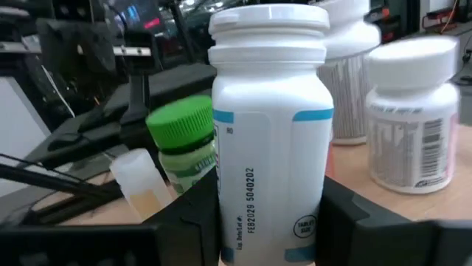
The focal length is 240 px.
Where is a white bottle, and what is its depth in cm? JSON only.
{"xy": [269, 133], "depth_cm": 6.3}
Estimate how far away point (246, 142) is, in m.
0.065
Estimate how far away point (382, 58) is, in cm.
13.8
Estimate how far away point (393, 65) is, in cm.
13.3
